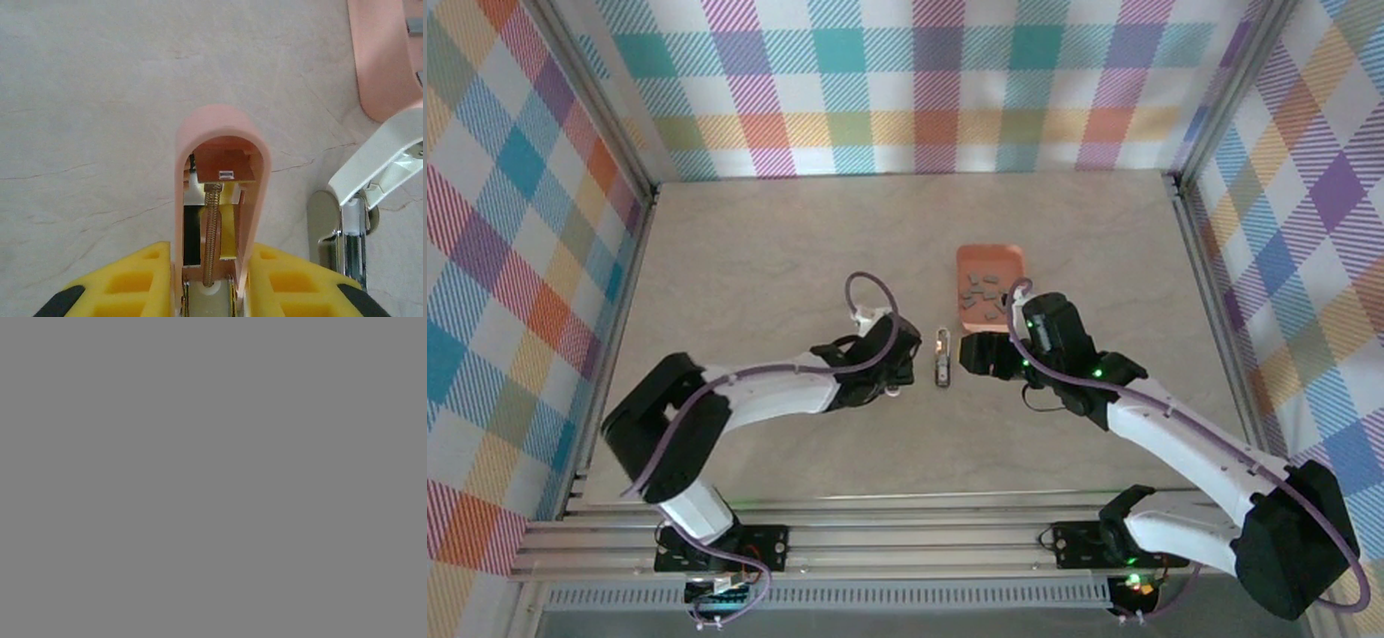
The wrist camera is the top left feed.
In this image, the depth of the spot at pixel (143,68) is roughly 0.15 metres.
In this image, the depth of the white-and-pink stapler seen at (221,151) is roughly 0.06 metres.
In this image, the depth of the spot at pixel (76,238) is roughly 0.13 metres.
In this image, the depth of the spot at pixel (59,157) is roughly 0.13 metres.
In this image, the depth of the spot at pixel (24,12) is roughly 0.14 metres.
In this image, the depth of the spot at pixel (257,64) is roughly 0.17 metres.
